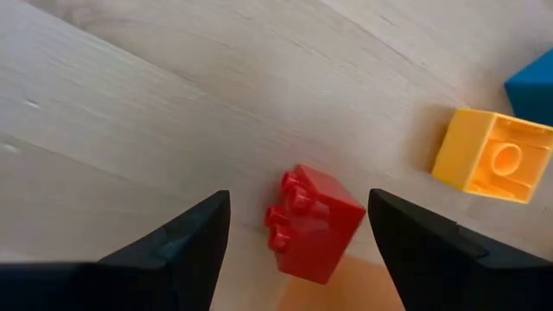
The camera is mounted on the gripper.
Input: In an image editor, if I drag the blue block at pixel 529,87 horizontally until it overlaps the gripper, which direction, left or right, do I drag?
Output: left
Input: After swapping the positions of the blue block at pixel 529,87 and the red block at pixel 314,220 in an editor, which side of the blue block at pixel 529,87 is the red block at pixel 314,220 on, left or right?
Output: right
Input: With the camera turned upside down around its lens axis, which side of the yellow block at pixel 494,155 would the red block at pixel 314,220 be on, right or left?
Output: right
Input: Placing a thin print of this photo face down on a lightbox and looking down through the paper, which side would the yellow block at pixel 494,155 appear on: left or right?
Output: left
